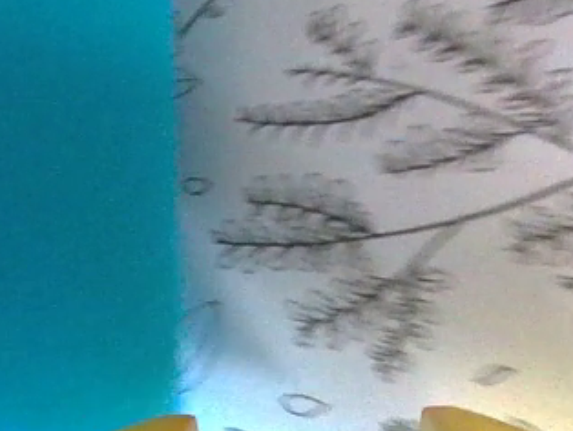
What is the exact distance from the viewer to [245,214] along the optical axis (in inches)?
4.21

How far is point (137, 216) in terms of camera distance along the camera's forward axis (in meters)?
0.11

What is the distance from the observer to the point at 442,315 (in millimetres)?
97

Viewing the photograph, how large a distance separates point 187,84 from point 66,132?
0.02 meters

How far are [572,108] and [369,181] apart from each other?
0.091ft

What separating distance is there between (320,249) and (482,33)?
0.122 feet

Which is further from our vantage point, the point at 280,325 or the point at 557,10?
the point at 280,325

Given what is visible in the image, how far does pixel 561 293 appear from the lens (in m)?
0.09

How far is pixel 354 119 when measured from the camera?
0.10 metres

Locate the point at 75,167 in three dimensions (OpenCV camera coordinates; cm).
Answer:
(-3.2, -0.7, 10.8)

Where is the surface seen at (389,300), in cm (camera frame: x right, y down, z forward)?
(1.4, 1.2, 10.0)

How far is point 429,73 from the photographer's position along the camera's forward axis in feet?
0.30

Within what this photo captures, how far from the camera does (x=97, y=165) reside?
0.11 m

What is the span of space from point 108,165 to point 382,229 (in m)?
0.04

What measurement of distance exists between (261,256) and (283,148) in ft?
0.06

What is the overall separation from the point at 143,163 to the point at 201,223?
13 millimetres

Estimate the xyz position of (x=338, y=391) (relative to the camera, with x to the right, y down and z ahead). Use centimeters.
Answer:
(0.8, 2.6, 10.6)

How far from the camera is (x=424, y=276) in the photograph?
97 mm

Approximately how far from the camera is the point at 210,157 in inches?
4.24
